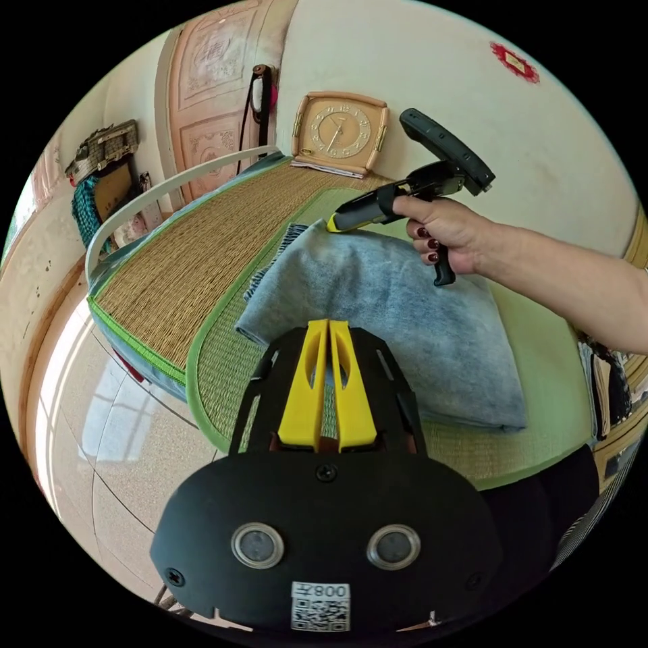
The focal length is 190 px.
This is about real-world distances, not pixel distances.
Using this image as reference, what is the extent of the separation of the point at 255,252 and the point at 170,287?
16.0 centimetres

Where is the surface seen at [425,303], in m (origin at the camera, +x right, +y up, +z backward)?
(0.135, 0.038, -0.240)

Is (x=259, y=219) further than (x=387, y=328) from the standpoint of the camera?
Yes

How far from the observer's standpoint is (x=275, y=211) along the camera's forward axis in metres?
0.403

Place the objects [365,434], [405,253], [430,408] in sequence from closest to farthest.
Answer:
[365,434]
[430,408]
[405,253]

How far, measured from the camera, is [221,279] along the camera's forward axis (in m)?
0.263

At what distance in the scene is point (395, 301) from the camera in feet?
0.778

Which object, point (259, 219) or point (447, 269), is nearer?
point (447, 269)

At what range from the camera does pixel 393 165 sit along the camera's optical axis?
2.195ft

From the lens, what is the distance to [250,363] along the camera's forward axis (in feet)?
0.642

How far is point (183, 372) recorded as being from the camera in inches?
6.97

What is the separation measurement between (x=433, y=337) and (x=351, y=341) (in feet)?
0.546

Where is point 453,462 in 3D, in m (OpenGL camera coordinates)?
(0.159, -0.166, -0.172)

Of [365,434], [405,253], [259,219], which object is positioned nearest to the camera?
[365,434]

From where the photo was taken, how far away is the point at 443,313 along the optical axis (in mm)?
238

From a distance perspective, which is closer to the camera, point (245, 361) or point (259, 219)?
point (245, 361)

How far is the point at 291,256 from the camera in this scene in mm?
225

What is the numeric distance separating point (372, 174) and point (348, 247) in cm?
79.4

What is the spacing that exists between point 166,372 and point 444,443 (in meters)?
0.349

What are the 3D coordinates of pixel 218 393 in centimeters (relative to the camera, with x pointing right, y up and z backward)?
(-11.4, -6.5, -17.1)

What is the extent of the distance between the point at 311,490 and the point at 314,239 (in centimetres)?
28.1

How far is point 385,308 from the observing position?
0.231 metres
